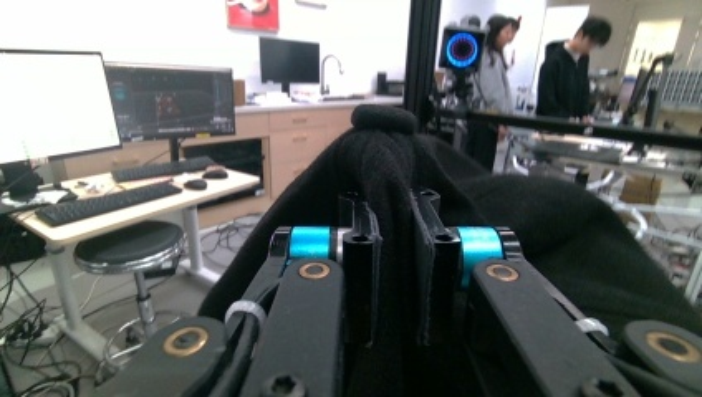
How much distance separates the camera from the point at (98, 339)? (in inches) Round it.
55 in
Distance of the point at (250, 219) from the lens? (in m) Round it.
2.76 m
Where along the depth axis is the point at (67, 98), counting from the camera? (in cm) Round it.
123 cm
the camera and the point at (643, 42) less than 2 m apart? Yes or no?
no
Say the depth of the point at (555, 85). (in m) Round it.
2.68 m
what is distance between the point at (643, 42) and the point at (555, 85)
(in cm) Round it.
166 cm
